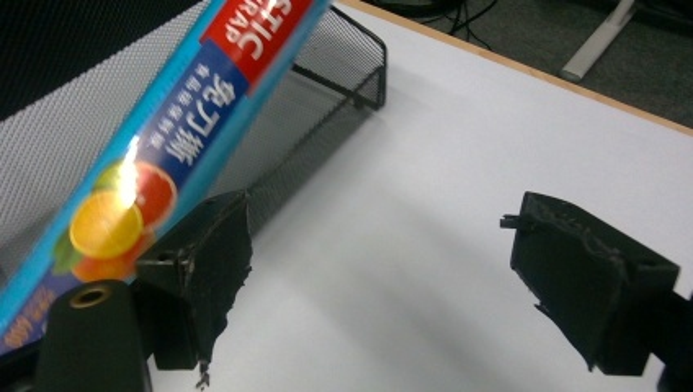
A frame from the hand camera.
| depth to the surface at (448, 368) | 213 mm |
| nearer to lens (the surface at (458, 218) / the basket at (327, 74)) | the surface at (458, 218) |
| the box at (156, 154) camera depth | 181 mm |
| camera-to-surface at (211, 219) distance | 79 mm |
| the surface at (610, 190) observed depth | 272 mm |
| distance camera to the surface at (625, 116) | 310 mm |
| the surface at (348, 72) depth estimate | 338 mm |
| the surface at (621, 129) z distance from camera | 303 mm |
